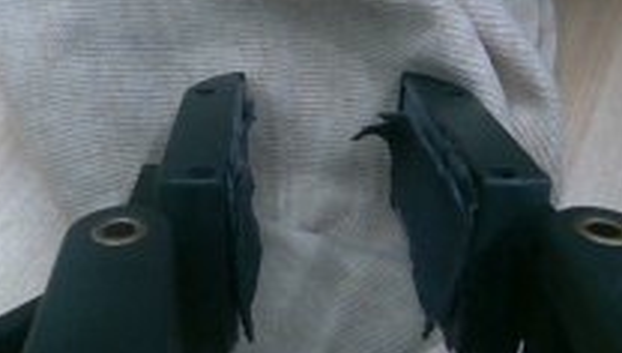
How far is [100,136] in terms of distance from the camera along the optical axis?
8.9cm

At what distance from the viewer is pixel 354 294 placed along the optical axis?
8.9 centimetres

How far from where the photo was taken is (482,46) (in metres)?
0.087

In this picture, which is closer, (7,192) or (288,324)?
(288,324)

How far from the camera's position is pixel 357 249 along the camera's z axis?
3.62 inches

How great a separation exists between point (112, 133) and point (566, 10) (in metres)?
0.109

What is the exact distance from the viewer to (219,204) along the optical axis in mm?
67

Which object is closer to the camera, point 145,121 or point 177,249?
point 177,249

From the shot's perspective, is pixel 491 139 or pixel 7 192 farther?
pixel 7 192

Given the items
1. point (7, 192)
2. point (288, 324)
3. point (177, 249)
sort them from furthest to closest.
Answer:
point (7, 192), point (288, 324), point (177, 249)

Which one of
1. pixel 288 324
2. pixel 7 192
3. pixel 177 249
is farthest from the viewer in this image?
pixel 7 192

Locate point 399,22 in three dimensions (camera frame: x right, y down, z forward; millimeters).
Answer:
(12, -20, 86)

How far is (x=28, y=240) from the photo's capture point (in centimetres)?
11.2

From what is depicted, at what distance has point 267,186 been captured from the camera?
0.096 m

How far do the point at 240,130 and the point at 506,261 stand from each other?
3.5cm

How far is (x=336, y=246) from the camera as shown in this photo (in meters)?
0.093

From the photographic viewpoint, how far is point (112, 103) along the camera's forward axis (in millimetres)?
89

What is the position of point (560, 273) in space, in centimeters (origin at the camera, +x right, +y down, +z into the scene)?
(2.4, 0.9, 6.4)

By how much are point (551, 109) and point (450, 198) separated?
2.4 cm

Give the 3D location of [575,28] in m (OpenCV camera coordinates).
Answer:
(0.059, -0.033, 0.146)

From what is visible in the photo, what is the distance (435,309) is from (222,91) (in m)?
0.038

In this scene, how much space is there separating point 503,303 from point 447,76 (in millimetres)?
32

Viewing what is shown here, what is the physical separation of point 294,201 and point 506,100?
0.108 ft
